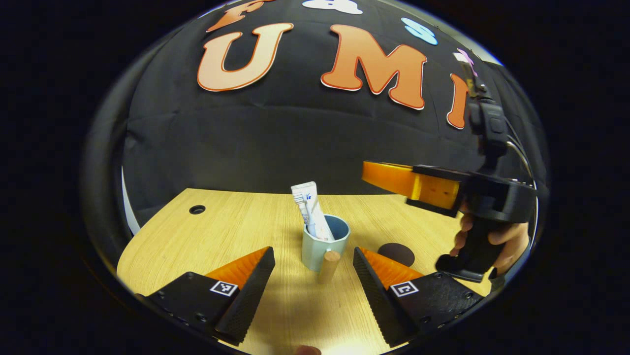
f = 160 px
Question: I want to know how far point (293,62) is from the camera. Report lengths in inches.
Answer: 13.0 inches

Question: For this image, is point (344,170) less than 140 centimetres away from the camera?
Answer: Yep

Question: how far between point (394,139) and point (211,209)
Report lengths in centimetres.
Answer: 67.7 centimetres

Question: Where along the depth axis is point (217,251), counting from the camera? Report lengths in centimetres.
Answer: 26.3 centimetres

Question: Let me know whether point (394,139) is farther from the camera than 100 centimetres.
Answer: Nope

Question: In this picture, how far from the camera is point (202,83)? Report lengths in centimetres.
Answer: 30.5 centimetres

